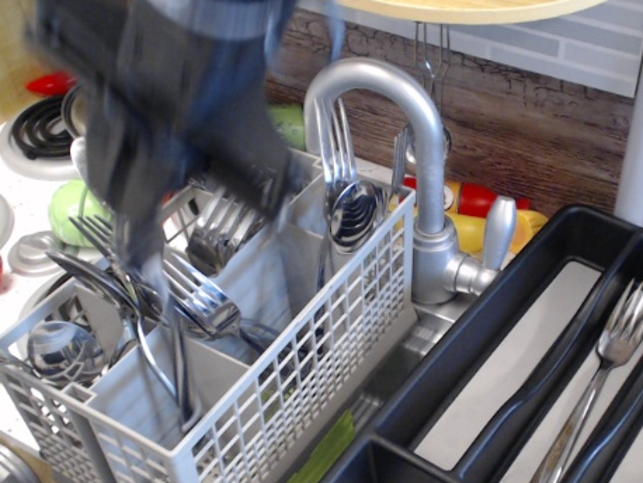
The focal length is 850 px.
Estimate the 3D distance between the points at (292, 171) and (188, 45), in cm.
4.6
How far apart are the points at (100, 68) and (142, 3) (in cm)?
4.4
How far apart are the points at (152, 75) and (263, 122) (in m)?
0.03
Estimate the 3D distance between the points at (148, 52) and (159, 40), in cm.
0.7
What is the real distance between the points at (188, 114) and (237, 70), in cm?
2.0
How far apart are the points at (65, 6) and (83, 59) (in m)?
0.02
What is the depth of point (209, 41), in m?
0.23
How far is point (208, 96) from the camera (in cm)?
25.1
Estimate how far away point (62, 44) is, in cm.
26.7
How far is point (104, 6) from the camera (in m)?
0.26
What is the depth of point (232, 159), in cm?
27.4
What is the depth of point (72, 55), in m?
0.27
